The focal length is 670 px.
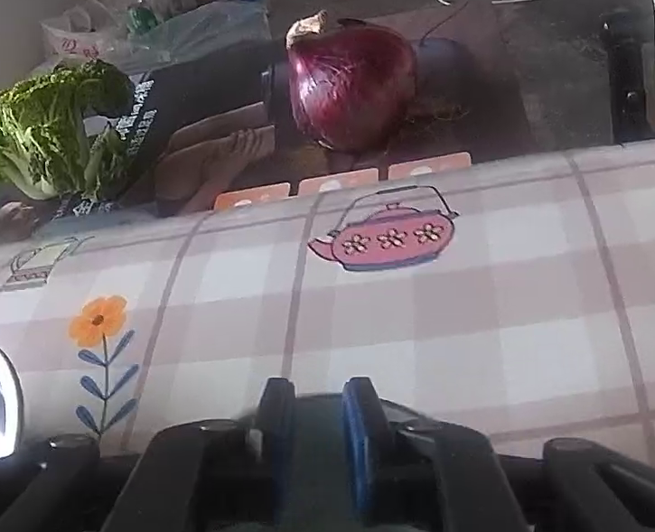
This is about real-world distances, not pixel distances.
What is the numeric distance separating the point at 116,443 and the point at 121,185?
0.295 meters

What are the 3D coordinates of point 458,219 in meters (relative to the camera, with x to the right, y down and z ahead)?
(0.066, -0.023, 0.336)

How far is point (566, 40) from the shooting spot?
1304 mm

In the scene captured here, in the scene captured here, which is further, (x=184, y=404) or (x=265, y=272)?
(x=265, y=272)

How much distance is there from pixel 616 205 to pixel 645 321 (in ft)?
0.240

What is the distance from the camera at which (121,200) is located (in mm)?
525

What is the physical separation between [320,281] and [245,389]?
0.220 feet

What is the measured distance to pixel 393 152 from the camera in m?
0.469

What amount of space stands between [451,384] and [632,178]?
153 millimetres

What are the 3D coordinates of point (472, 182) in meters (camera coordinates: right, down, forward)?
(0.079, -0.045, 0.360)

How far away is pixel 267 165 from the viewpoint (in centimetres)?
50.3

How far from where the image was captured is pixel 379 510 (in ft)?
0.296

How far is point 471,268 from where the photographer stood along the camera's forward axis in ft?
1.013

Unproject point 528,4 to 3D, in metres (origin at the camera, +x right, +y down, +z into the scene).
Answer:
(0.471, -0.605, 1.443)

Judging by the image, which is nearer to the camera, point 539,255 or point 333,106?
point 539,255

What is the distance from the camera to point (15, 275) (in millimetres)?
408

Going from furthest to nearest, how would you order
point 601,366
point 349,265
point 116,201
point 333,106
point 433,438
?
point 116,201 > point 333,106 > point 349,265 > point 601,366 > point 433,438

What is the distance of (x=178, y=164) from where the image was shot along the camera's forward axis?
0.539 m

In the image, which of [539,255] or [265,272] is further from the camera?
[265,272]

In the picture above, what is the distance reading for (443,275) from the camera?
0.311 metres

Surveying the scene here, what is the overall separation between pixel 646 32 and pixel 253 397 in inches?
22.02

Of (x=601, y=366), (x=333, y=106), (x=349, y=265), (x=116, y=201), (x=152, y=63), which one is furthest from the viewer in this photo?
(x=152, y=63)
